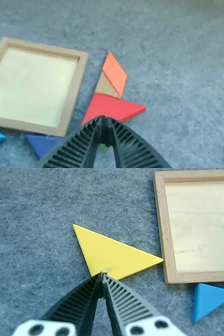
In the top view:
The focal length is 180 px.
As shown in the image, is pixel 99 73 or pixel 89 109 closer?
pixel 89 109

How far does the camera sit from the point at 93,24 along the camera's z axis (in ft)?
0.962

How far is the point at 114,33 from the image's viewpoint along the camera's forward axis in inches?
11.30

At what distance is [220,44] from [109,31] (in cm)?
18.7

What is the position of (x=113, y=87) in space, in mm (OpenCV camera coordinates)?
(2, 5, 228)

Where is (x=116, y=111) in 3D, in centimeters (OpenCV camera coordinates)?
(0.5, 3.2, 21.0)

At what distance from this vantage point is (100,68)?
0.252 metres

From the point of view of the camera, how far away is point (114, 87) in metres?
0.228

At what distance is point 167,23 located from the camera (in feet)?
1.016

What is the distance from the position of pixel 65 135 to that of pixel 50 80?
7.8 centimetres

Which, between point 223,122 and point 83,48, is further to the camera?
point 83,48

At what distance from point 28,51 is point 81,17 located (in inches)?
4.07

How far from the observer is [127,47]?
0.275m

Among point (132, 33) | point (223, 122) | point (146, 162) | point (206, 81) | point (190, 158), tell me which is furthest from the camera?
point (132, 33)

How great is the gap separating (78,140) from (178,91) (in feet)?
0.604

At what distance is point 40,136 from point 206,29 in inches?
12.21

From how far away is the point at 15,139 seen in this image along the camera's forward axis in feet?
0.644

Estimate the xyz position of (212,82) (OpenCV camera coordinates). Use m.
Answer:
(0.146, -0.002, 0.254)

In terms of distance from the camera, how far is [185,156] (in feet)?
0.656

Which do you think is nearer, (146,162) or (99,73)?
(146,162)

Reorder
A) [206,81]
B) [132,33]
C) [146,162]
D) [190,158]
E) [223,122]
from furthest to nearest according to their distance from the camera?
[132,33]
[206,81]
[223,122]
[190,158]
[146,162]

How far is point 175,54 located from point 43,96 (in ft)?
0.663

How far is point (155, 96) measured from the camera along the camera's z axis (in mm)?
236
